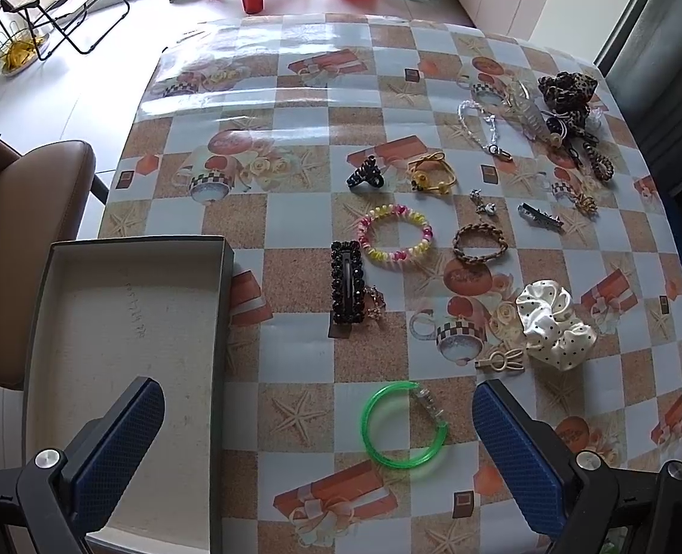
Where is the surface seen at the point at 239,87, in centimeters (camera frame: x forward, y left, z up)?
(41.9, 12.8, 24.6)

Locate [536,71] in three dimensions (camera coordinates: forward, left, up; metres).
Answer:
(0.461, -0.318, 0.324)

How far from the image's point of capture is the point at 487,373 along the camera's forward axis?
31.5 centimetres

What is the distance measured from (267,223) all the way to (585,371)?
0.366m

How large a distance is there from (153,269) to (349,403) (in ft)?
0.730

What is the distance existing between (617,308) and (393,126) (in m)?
0.344

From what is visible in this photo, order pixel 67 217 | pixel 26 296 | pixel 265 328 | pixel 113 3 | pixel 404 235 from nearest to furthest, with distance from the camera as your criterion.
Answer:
pixel 265 328, pixel 404 235, pixel 26 296, pixel 67 217, pixel 113 3

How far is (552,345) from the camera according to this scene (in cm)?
29.1

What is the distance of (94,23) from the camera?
4.407 ft

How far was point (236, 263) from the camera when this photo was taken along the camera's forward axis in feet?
1.114

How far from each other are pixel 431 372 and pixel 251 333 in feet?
0.536

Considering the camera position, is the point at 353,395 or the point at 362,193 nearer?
the point at 353,395

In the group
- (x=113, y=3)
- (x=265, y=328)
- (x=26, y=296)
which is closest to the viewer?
(x=265, y=328)

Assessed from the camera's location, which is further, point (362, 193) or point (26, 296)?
point (26, 296)

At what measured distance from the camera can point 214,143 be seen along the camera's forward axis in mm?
387

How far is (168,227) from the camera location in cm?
34.9

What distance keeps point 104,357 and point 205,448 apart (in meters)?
0.132

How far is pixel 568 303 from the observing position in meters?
0.308

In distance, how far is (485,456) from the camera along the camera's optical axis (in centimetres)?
28.8

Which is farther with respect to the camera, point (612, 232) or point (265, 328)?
point (612, 232)

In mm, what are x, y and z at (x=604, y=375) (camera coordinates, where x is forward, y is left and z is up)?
(316, -289, -107)

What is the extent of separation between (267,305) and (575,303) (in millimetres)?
323

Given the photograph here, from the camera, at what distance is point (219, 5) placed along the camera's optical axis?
136.3cm
